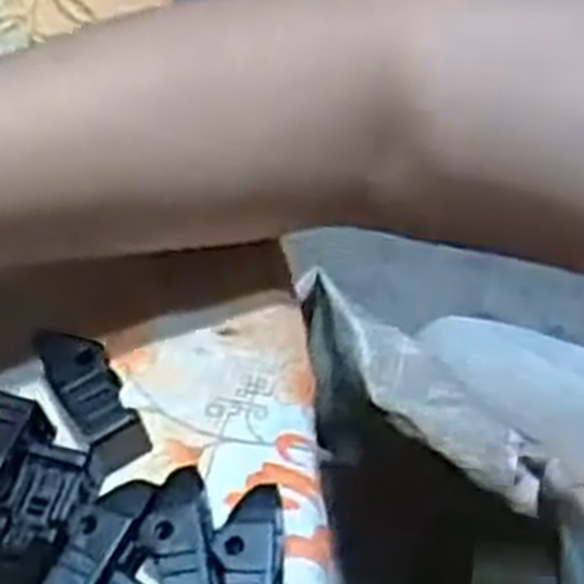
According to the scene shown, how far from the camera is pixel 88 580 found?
31.6 centimetres

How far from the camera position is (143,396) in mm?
370

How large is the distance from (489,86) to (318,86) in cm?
5.0

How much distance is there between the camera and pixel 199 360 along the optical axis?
378 mm

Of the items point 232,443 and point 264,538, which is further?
point 232,443

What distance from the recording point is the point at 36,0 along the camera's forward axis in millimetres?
479

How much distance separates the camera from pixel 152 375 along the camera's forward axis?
1.232 feet

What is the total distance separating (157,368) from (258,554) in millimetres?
85

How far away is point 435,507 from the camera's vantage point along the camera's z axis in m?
0.805

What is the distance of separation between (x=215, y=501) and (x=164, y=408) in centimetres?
3.7

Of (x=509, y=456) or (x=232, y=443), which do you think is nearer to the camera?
(x=232, y=443)

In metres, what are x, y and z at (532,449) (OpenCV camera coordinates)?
(0.134, 0.087, 0.621)

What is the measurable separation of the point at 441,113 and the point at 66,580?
173 millimetres

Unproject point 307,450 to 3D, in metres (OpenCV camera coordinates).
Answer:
(0.005, 0.050, 0.356)

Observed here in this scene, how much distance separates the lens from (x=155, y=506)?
0.327 meters

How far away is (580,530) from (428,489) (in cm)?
23.3

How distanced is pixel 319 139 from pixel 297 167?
1.1 centimetres

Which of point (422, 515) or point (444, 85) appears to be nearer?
point (444, 85)

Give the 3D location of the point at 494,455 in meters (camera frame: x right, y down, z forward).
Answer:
(0.113, 0.091, 0.624)

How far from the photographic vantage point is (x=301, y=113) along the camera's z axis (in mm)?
336

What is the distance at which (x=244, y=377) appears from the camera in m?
0.372

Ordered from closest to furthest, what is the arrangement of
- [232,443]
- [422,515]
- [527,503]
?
1. [232,443]
2. [527,503]
3. [422,515]

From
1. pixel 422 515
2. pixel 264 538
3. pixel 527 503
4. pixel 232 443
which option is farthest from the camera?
pixel 422 515
